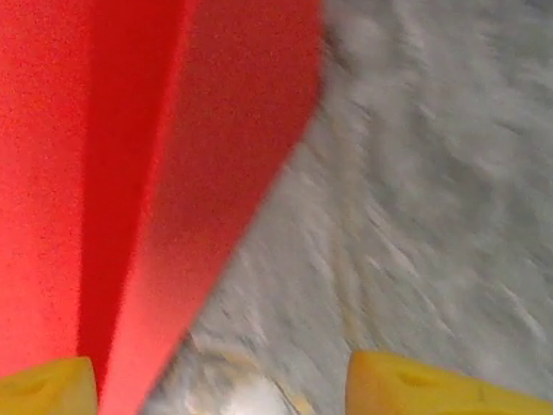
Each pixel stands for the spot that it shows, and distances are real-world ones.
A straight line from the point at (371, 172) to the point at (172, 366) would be 8.3 centimetres long.
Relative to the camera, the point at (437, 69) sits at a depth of 14.0 centimetres.
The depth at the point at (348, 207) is 15.0 centimetres.
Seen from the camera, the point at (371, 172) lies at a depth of 14.7 centimetres.
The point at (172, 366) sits 17.2 centimetres from the camera.
